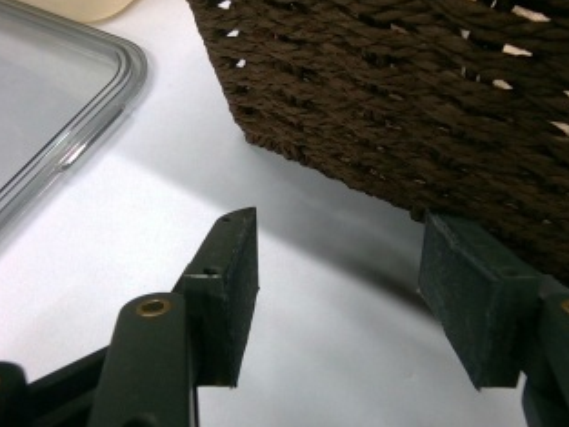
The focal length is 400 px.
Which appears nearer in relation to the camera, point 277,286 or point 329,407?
point 329,407

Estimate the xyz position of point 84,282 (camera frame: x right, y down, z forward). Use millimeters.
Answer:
(-73, 25, 148)

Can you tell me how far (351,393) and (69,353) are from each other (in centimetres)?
9.4

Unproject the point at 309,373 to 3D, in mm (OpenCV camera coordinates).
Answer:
(8, 50, 123)

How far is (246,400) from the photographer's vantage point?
0.121 metres

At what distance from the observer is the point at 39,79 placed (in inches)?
8.12

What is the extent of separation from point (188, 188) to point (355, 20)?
0.097 metres

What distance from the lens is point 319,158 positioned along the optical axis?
149 mm

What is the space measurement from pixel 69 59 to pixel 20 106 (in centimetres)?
3.5

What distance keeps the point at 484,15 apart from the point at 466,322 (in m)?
0.060

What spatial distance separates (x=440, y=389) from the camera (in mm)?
116

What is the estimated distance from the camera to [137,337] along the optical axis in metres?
0.062

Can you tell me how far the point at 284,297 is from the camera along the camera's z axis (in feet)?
0.446

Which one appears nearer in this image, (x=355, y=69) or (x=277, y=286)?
(x=355, y=69)

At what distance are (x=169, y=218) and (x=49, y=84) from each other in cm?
10.9

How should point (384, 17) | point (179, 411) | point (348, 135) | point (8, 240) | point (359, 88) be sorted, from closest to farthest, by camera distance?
1. point (179, 411)
2. point (384, 17)
3. point (359, 88)
4. point (348, 135)
5. point (8, 240)

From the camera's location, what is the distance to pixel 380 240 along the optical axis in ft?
0.465

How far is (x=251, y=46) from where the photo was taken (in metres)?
0.122

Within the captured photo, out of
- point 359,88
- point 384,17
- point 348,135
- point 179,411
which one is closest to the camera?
point 179,411

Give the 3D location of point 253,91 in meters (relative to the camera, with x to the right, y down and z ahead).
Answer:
(-0.011, -0.045, 0.147)

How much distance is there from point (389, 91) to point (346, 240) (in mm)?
57

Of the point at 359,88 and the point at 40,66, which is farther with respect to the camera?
the point at 40,66

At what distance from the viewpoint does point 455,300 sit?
8.1cm
